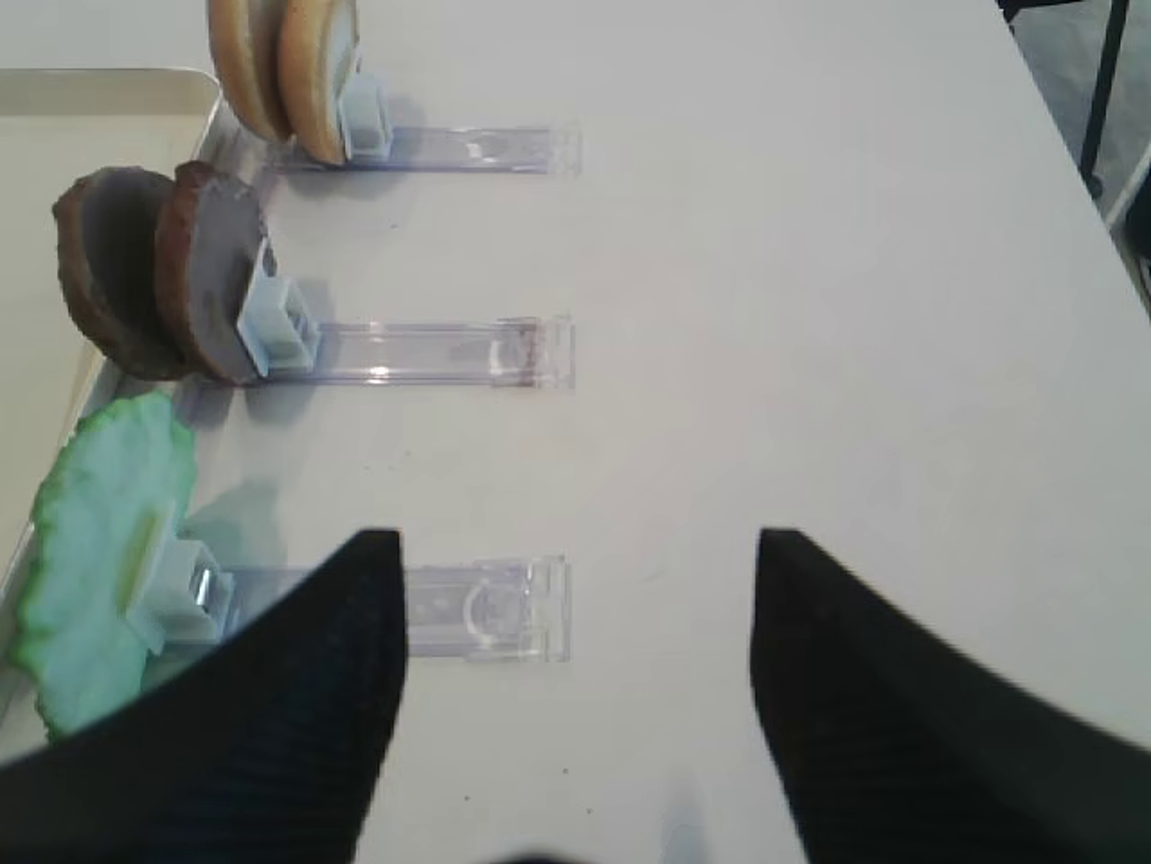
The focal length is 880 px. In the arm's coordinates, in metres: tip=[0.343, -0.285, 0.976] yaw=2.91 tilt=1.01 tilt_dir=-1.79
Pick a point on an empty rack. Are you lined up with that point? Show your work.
Empty rack: pixel (488, 611)
Spot straight below the gripper: (590, 841)
Gap right in the image: about -0.034 m
Gap up in the image: about 0.072 m
Image right, in the arm's axes = (cos(yaw), sin(yaw)) = (cos(2.91), sin(2.91)) = (-0.973, 0.230)
Image up, in the arm's axes = (-sin(yaw), cos(yaw)) = (-0.230, -0.973)
Move = gap right * image right + gap up * image up = -0.034 * (-0.973, 0.230) + 0.072 * (-0.230, -0.973) = (0.017, -0.078) m
Target = tip + move = (0.343, -0.285) + (0.017, -0.078) = (0.360, -0.363) m
Length of the move = sqrt(0.017^2 + (-0.078)^2) = 0.080 m
Lined up (within 0.02 m)? 0.080 >= 0.02, so no
